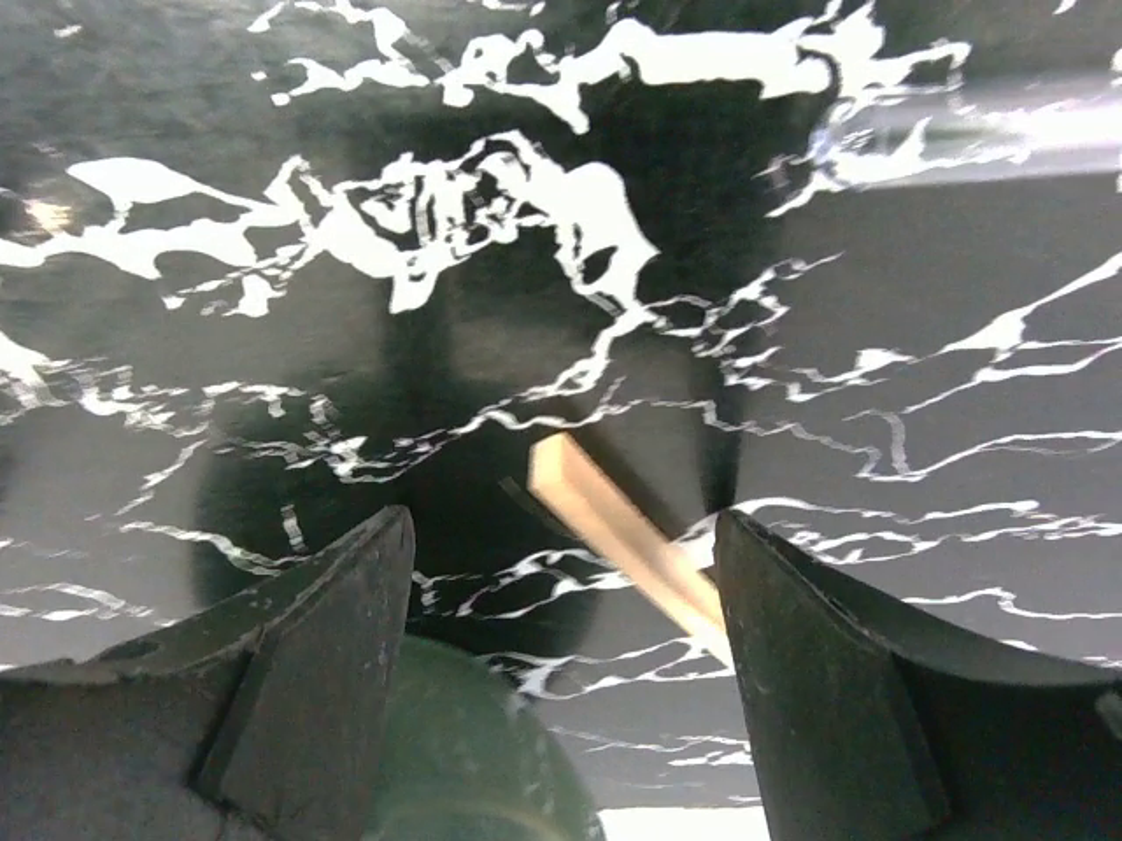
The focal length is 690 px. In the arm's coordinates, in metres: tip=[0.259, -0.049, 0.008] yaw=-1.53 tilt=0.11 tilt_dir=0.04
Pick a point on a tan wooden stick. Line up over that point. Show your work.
Tan wooden stick: pixel (617, 531)
Where the gripper would land: (559, 513)
Offset right in the image ≈ 0.012 m
Offset up in the image ≈ 0.005 m, ignoring height (the point only appears below the landing spot because of the viewpoint)
Image right, in the arm's axes = (cos(yaw), sin(yaw)) = (cos(-1.53), sin(-1.53)) = (0.041, -0.999)
Image up, in the arm's axes = (-sin(yaw), cos(yaw)) = (0.999, 0.041)
Move = offset right × image right + offset up × image up = 0.012 × (0.041, -0.999) + 0.005 × (0.999, 0.041) = (0.005, -0.012) m
New position = tip + move = (0.259, -0.049) + (0.005, -0.012) = (0.264, -0.061) m
Length of the move = √(0.005² + (-0.012)²) = 0.013 m
Already lined up (within 0.02 m)? 0.013 < 0.02, so yes
